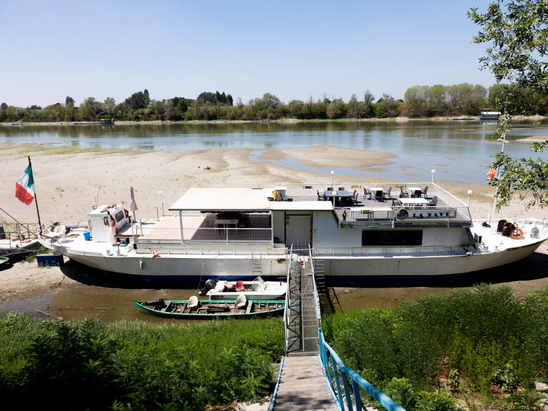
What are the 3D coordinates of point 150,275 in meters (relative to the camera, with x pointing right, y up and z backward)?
(-5.72, -3.27, -16.81)

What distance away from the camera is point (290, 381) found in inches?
295

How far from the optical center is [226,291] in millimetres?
15828

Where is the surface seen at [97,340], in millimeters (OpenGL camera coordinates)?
(-3667, -2822, -7579)

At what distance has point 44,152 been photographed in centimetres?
6049

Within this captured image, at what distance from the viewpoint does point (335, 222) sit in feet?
52.9

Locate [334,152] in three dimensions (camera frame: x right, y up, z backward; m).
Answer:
(9.93, 8.68, -58.35)

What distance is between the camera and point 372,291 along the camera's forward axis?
1634cm

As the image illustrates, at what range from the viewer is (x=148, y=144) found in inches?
2928

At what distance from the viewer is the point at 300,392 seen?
22.7 feet

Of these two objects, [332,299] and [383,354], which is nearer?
[383,354]

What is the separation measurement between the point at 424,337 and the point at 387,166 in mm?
40220

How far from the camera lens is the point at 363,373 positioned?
7.20m

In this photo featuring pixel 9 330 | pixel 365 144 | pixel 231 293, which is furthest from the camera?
pixel 365 144

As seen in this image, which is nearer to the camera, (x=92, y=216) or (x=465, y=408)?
(x=465, y=408)

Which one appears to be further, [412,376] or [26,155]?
[26,155]

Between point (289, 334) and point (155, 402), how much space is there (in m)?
5.34

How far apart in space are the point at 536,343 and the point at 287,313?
6.75m

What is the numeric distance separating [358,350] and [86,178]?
125 ft

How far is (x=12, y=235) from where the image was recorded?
71.7ft

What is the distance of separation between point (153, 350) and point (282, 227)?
9210 millimetres

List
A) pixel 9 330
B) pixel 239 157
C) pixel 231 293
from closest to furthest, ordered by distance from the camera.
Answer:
pixel 9 330
pixel 231 293
pixel 239 157

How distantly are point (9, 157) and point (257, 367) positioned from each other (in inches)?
2450
